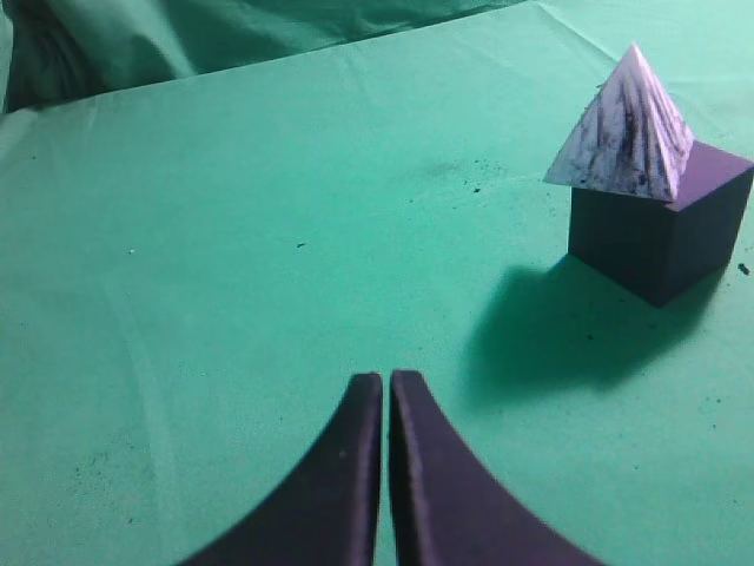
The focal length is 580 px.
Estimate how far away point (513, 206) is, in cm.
39.1
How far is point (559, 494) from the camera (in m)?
0.237
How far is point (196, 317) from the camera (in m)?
0.360
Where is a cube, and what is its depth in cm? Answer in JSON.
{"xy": [660, 230], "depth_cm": 27.6}
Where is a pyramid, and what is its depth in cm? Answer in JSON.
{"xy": [624, 131], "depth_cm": 28.0}
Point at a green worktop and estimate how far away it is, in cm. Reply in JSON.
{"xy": [260, 261], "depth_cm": 39.3}
